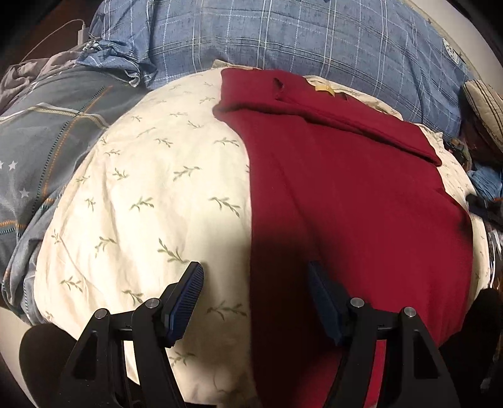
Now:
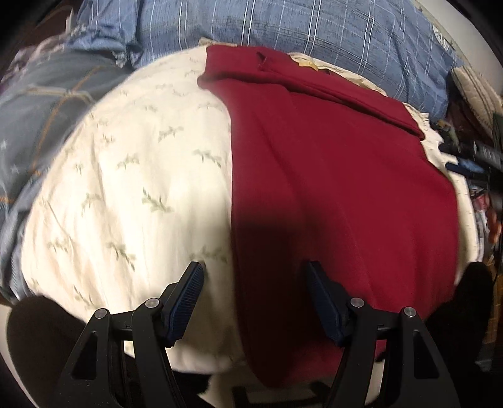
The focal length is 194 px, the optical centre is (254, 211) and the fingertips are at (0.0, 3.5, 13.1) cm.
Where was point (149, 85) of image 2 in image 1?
[163, 112]
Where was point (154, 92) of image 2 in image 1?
[168, 120]
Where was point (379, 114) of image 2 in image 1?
[397, 143]
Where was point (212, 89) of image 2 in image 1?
[228, 121]
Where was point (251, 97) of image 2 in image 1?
[269, 131]
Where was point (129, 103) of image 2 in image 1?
[143, 132]
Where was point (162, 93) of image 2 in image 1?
[176, 123]
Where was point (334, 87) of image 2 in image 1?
[353, 117]
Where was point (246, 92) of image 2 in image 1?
[263, 124]
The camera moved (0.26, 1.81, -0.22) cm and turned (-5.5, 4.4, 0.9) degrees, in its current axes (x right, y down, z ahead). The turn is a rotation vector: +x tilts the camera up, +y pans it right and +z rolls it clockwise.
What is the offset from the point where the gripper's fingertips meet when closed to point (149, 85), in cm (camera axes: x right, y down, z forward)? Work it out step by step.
Match in image 1: (163, 112)
Lens distortion: too large to triangulate
Depth ≈ 15.9 cm
Right of the camera ≈ -11.8 cm
Down from the camera ≈ -14.1 cm
From the fingertips = (right, down, depth) − fingertips = (-11.8, -14.1, 15.9) − (0.0, 3.5, 13.1) = (-11.8, -17.6, 2.8) cm
Between the fingers? no
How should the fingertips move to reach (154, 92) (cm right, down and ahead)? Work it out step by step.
Match in image 1: (168, 120)
Lens distortion: too large to triangulate
Depth ≈ 15.0 cm
Right of the camera ≈ -10.2 cm
Down from the camera ≈ -12.2 cm
From the fingertips = (right, down, depth) − fingertips = (-10.2, -12.2, 15.0) − (0.0, 3.5, 13.1) = (-10.2, -15.7, 1.9) cm
Between the fingers? no
